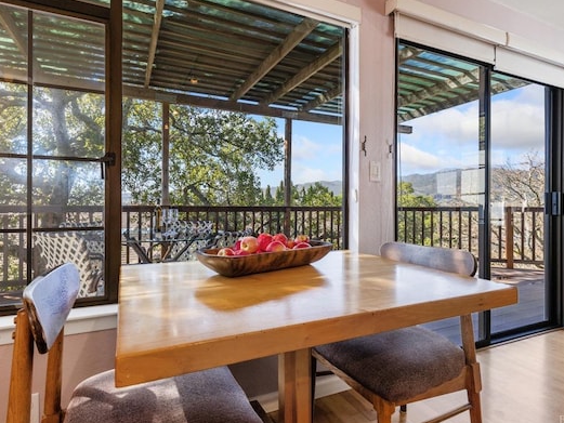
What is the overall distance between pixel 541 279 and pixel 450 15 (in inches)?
97.9

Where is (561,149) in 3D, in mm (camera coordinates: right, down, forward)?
(2405, -536, 2998)

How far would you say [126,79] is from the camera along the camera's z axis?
139 inches

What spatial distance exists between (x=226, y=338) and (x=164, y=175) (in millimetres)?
3925

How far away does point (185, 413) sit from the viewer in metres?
0.83

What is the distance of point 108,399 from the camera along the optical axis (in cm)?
87

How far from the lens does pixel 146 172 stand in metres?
4.07

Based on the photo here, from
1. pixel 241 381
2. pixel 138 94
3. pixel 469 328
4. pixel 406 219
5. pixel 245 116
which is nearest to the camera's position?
pixel 469 328

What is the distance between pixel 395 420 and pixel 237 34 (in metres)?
3.05

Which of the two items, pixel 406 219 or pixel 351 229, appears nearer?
pixel 351 229

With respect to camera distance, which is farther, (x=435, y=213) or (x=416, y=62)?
(x=435, y=213)

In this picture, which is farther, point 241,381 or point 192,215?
point 192,215

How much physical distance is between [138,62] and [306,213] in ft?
9.06

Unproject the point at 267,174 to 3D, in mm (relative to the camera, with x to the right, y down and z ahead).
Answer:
(-214, -529, 4665)

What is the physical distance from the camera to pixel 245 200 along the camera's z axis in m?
4.56

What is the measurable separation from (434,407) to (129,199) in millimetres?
3509

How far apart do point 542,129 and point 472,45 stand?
4.18 ft

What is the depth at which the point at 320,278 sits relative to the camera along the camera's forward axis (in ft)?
3.68

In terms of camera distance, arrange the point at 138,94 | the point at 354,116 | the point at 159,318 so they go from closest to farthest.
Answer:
1. the point at 159,318
2. the point at 354,116
3. the point at 138,94

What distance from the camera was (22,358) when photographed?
659 mm

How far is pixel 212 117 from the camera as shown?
449 centimetres

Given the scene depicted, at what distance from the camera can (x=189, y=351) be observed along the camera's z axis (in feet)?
1.89

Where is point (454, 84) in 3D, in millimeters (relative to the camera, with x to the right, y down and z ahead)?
(1314, -975, 2601)
